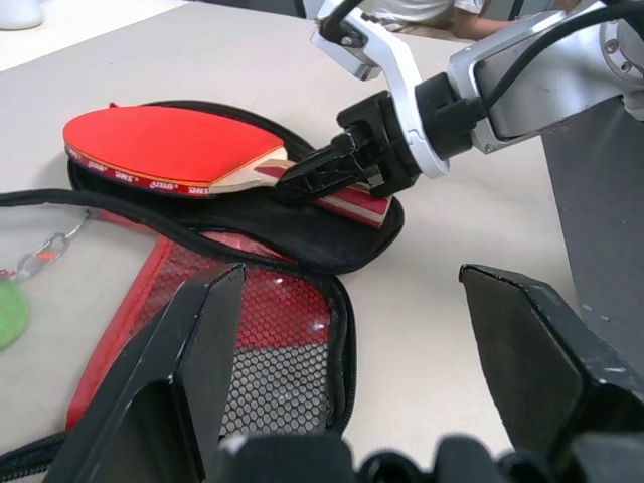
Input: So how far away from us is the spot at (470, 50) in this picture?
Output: 20.6 cm
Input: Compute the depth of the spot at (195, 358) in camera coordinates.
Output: 6.6 cm
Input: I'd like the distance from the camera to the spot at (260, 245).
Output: 24.9 cm
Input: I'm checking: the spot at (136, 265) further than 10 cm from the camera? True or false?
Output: true
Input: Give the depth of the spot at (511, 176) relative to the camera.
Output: 35.6 cm
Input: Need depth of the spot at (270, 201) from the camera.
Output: 28.5 cm
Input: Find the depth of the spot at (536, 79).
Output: 19.5 cm
